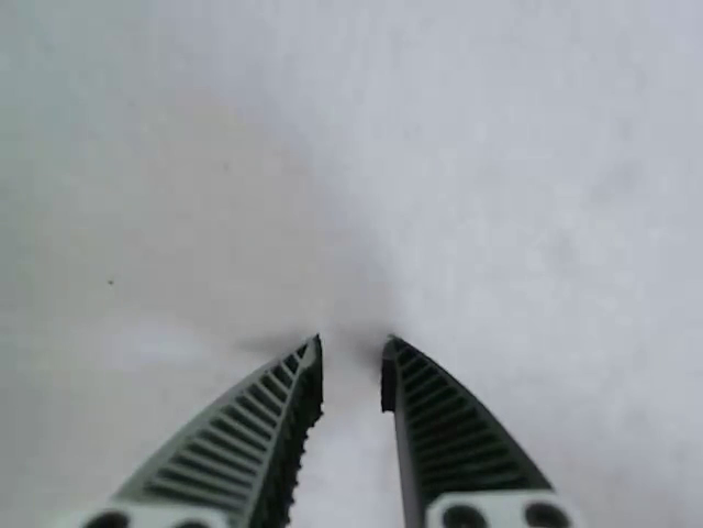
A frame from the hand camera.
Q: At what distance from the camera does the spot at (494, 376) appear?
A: Depth: 12.8 cm.
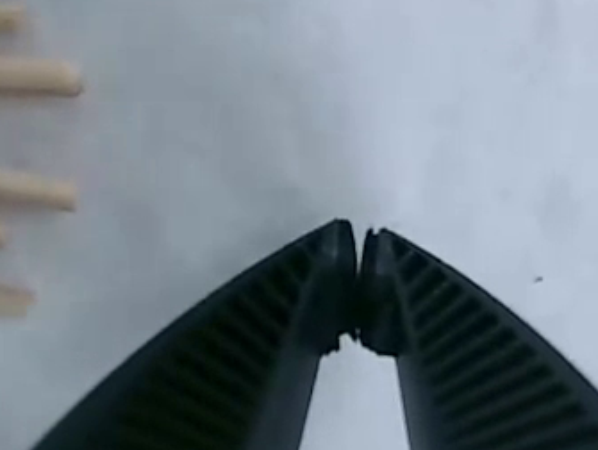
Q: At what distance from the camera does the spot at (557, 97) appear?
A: Depth: 13.6 cm.
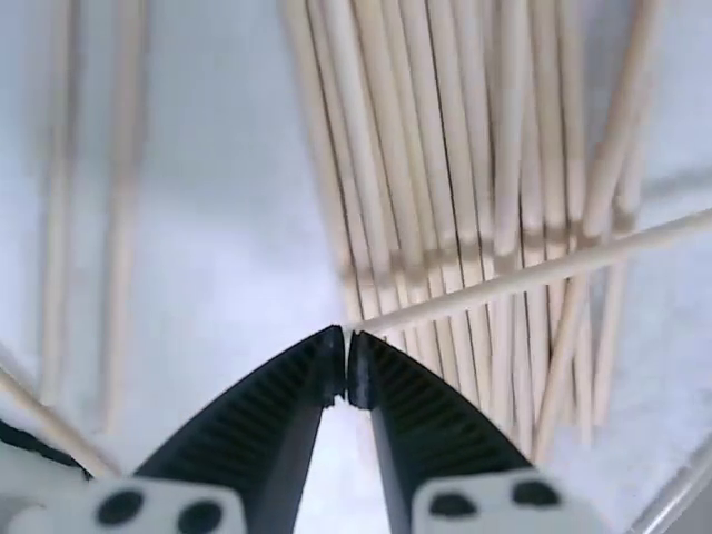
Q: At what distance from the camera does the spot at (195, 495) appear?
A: Depth: 7.5 cm.
